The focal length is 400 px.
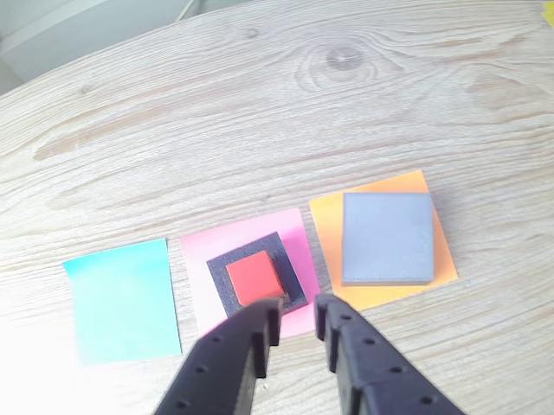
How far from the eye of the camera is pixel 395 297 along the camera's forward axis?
314mm

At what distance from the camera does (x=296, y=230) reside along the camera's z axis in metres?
0.349

